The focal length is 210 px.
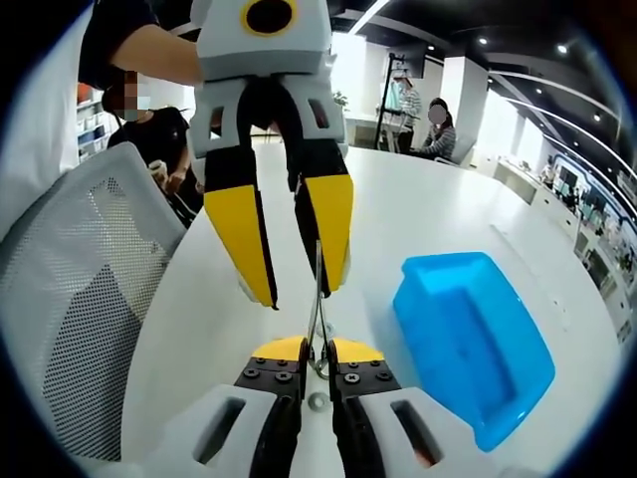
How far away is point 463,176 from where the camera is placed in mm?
620

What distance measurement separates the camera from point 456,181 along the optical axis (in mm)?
544

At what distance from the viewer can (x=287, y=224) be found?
0.28 meters

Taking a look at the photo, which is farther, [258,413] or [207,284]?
[207,284]

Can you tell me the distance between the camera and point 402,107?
145.0 cm

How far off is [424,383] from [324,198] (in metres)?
0.16

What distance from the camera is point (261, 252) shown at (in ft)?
0.24

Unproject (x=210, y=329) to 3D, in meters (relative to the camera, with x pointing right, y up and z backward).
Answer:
(-0.094, -0.073, -0.151)

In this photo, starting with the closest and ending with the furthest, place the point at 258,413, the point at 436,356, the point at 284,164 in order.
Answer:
the point at 258,413, the point at 436,356, the point at 284,164

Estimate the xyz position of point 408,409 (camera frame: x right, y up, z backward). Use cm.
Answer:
(2.8, -5.2, -4.6)

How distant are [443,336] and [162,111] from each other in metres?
1.31

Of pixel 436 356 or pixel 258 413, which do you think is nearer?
pixel 258 413

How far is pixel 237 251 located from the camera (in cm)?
7.1

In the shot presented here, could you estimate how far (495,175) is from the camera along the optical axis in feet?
6.42

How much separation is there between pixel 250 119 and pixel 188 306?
16.7 centimetres

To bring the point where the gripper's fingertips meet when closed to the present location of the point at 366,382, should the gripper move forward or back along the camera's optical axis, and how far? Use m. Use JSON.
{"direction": "back", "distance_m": 0.060}

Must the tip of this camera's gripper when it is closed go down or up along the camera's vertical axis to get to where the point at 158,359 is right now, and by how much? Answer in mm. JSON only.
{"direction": "down", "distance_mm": 35}

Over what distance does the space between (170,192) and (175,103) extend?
151.26 inches

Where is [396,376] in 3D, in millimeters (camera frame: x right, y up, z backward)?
(60, -104, -133)

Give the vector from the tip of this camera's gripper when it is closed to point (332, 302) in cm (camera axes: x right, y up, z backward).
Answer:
(0.8, 0.8, -6.3)

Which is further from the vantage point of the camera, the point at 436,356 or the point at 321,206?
the point at 436,356

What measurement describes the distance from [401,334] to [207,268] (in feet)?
0.67

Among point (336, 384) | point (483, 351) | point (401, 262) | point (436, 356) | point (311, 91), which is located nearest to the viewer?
point (336, 384)

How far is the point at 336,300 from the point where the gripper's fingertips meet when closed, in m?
0.07

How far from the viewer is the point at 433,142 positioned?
166.1cm

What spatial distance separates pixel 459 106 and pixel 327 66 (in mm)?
4077

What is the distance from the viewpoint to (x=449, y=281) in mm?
190
